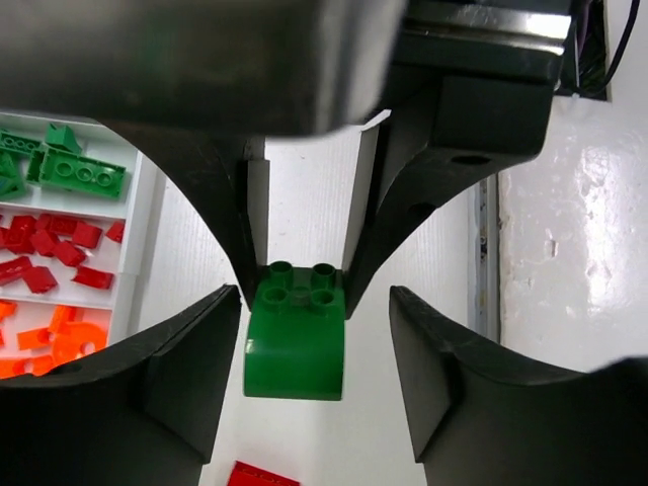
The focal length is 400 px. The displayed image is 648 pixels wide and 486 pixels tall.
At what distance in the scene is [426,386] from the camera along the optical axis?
95mm

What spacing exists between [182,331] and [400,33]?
0.263ft

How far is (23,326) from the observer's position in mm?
355

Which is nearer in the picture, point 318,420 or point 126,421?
point 126,421

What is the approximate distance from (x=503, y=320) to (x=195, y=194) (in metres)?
0.371

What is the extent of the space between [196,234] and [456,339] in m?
0.337

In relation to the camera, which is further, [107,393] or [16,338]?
[16,338]

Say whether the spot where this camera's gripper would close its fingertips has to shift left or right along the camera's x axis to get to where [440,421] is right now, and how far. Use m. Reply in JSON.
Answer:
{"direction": "right", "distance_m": 0.030}

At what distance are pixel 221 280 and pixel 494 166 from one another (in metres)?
0.334

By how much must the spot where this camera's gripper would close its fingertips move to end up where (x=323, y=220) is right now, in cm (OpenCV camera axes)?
(0.2, -4.5, 24.9)

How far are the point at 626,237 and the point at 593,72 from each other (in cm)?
19.0

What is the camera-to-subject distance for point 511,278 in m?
0.403

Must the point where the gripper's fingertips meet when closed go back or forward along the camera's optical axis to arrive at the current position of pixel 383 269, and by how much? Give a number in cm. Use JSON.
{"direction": "forward", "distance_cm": 24.7}

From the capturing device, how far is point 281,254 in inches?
15.34

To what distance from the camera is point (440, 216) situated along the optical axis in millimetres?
409

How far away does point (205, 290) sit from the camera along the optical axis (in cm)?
37.9

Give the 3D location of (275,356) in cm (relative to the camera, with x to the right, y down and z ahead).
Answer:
(-1.6, 3.4, 12.4)

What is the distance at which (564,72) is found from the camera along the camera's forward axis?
0.440m

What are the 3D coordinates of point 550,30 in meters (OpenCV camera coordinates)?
(0.035, -0.034, 0.062)

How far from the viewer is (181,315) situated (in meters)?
0.109

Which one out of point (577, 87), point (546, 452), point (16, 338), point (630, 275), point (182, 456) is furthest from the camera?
point (577, 87)

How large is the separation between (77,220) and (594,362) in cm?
52.4

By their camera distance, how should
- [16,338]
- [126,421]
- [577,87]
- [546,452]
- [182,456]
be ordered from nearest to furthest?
[546,452] < [126,421] < [182,456] < [16,338] < [577,87]

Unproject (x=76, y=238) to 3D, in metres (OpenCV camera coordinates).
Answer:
(-0.227, -0.009, 0.356)

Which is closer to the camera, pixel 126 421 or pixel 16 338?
pixel 126 421

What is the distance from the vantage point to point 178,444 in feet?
0.307

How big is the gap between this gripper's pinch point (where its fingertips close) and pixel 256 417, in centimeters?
26.5
